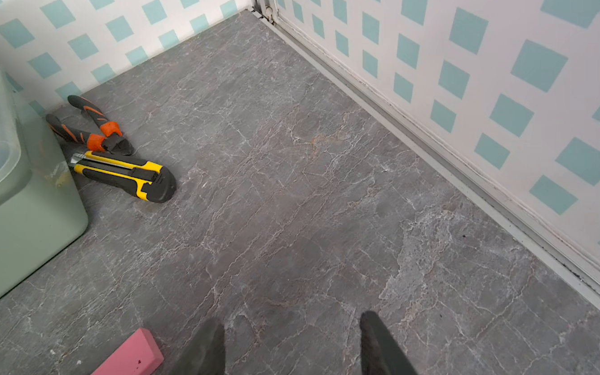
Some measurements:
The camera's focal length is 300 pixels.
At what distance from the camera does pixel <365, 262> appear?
26.2 centimetres.
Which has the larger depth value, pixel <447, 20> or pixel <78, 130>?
Pixel <78, 130>.
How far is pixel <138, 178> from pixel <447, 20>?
33.8 centimetres.
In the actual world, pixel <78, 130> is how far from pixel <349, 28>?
38.1 centimetres.
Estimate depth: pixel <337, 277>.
25.8 centimetres.
